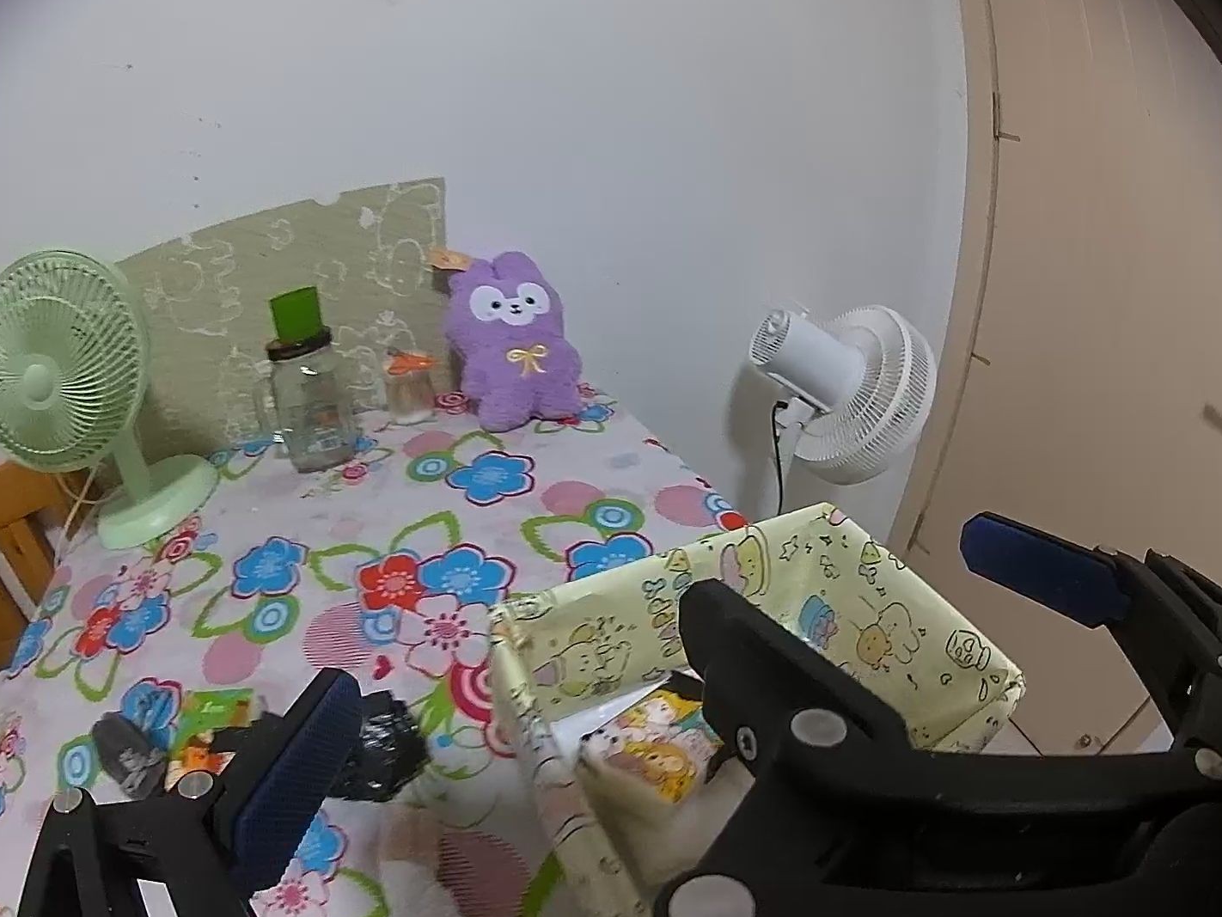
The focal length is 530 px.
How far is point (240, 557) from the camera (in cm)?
39.9
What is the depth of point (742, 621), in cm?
8.5
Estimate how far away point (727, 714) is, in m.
0.079
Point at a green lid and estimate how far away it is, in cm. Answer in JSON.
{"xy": [297, 319], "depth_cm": 43.5}
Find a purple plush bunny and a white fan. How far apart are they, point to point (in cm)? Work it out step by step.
Purple plush bunny: pixel (503, 323), depth ≈ 54.3 cm
White fan: pixel (856, 373), depth ≈ 66.5 cm
Offset across the image ≈ 48.1 cm
Depth offset = 66.5 - 54.3 = 12.2 cm
Total distance = √(offset across the image² + depth offset²) = √(48.1² + 12.2²) = 49.6 cm
